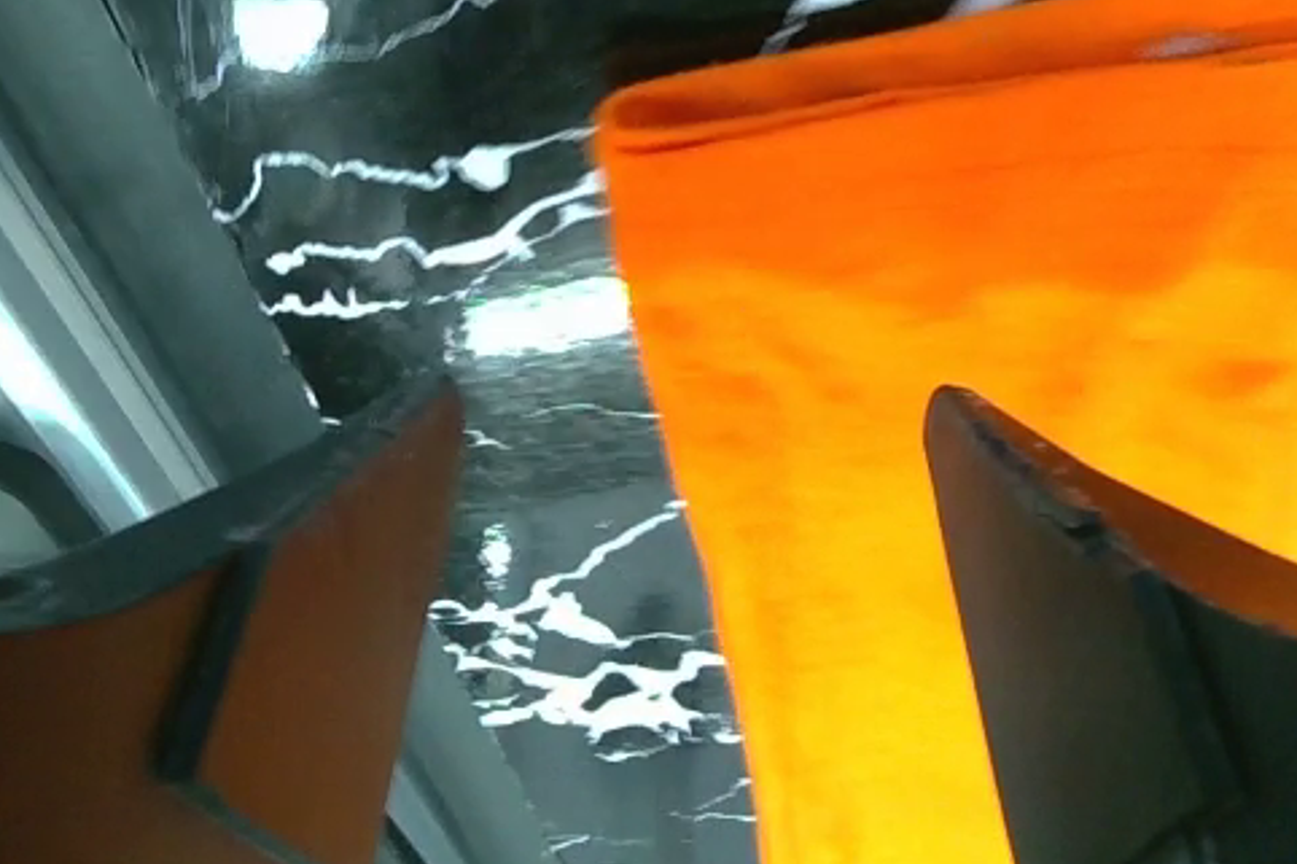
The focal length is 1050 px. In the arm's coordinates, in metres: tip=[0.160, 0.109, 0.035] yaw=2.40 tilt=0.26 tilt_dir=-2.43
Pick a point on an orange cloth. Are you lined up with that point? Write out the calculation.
Orange cloth: at (1255, 275)
Where the gripper would land: (689, 302)
Gap right in the picture ≈ 0.092 m
Gap up in the picture ≈ 0.007 m
Picture right, in the arm's axes = (cos(yaw), sin(yaw)) = (cos(2.40), sin(2.40)) = (-0.737, 0.675)
Picture up, in the arm's axes = (-sin(yaw), cos(yaw)) = (-0.675, -0.737)
Move = gap right · picture right + gap up · picture up = 0.092 · (-0.737, 0.675) + 0.007 · (-0.675, -0.737) = (-0.073, 0.057) m
New position = tip + move = (0.160, 0.109) + (-0.073, 0.057) = (0.087, 0.166) m
Distance to move = √((-0.073)² + 0.057²) = 0.093 m
Lined up (within 0.02 m)? 0.093 ≥ 0.02, so no
